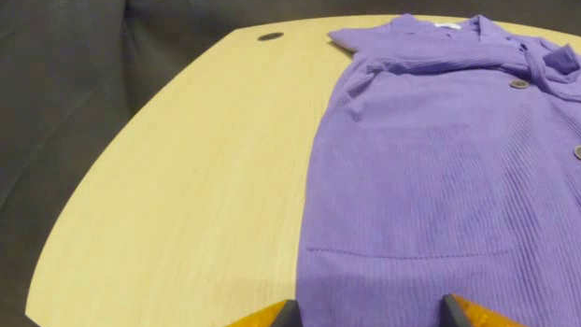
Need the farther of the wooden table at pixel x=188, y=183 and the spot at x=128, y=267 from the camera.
the wooden table at pixel x=188, y=183
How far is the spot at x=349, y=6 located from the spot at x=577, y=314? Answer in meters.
0.875 m
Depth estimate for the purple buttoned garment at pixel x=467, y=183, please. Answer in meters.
0.206 m
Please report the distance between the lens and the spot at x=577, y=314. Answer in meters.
0.094 m
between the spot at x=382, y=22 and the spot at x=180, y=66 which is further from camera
the spot at x=180, y=66
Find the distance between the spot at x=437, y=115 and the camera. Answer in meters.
0.284 m
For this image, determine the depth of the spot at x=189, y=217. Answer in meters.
0.257 m
